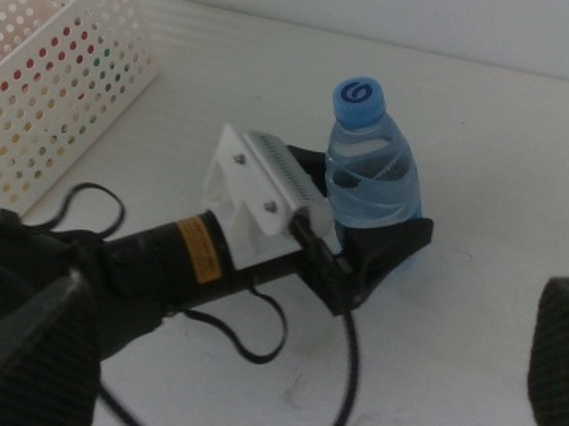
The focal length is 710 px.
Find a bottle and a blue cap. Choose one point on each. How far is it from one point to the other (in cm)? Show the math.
Bottle: pixel (373, 182), depth ≈ 46.1 cm
Blue cap: pixel (358, 98), depth ≈ 44.2 cm
Difference in the image plane ≈ 5.4 cm
Depth difference = 46.1 − 44.2 = 1.9 cm
Distance = √(difference in the image plane² + depth difference²) = √(5.4² + 1.9²) = 5.7 cm
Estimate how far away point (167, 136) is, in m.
0.695
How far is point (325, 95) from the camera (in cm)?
69.6
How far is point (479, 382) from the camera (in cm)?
46.5
